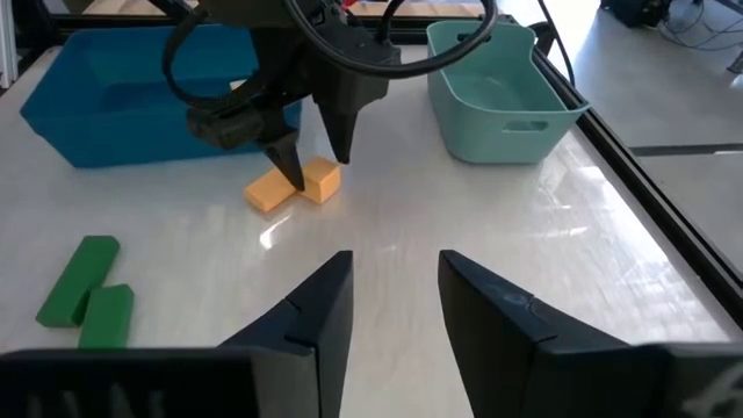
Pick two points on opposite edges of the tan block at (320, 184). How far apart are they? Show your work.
True span: about 4.3 cm
Endpoints: (320, 202), (322, 158)
Span in the image = sqrt((322 - 320)^2 + (202 - 158)^2) = 44 px
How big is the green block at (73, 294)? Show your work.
True span: about 7.6 cm
Endpoints: (54, 326), (109, 236)
Span in the image = sqrt((109 - 54)^2 + (326 - 236)^2) = 105 px
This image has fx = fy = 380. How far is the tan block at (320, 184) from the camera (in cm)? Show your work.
Distance = focal length * true span / span in the image = 380 * 4.3 / 44 = 37.1 cm
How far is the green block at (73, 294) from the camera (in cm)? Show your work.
Distance = focal length * true span / span in the image = 380 * 7.6 / 105 = 27.5 cm
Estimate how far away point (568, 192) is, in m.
0.396
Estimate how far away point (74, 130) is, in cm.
34.2
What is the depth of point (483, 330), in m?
0.078
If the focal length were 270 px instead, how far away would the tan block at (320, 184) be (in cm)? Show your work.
Distance = focal length * true span / span in the image = 270 * 4.3 / 44 = 26.4 cm
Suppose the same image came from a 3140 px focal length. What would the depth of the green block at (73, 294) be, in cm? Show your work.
Distance = focal length * true span / span in the image = 3140 * 7.6 / 105 = 227.3 cm
